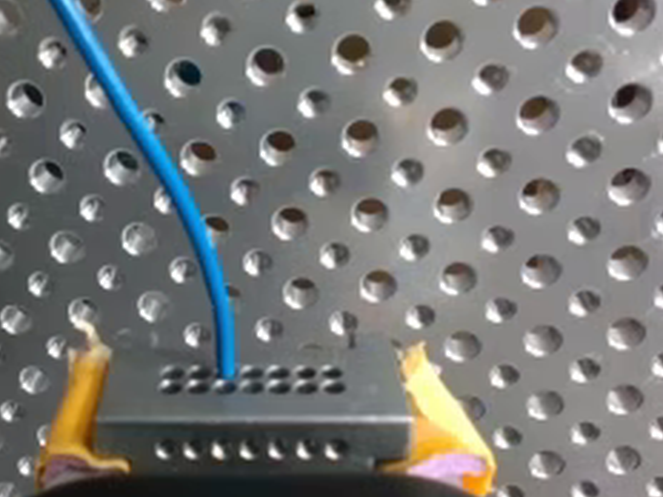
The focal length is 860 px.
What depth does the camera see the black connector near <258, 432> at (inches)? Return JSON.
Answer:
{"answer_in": 4.3}
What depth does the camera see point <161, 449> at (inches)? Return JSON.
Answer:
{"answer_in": 4.3}
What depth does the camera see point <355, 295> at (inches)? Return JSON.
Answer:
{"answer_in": 8.9}
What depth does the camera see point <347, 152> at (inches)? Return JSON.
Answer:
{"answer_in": 8.3}
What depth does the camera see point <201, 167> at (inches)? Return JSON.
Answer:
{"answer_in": 8.5}
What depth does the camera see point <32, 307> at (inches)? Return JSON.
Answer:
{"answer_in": 9.0}
